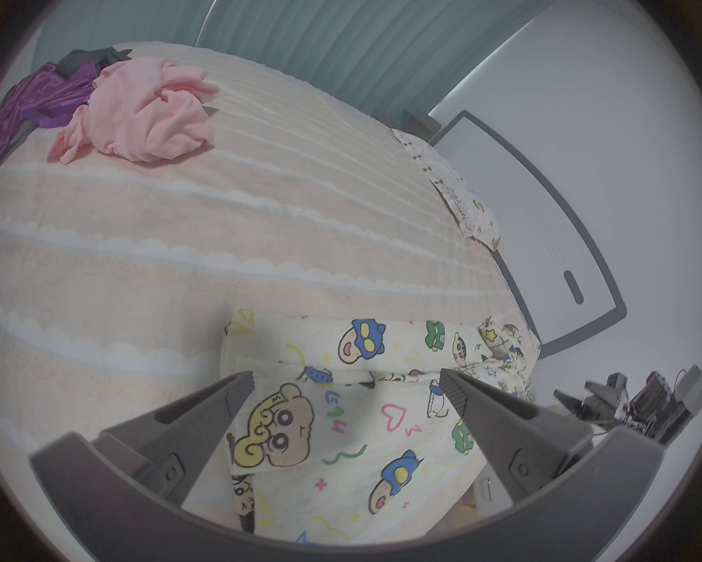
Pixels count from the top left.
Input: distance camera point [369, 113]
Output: 122.8 cm.
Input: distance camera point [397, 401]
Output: 14.0 cm.
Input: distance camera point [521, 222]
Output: 75.9 cm.
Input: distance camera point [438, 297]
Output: 30.6 cm.
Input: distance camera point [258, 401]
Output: 9.2 cm.
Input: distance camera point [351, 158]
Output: 38.7 cm.
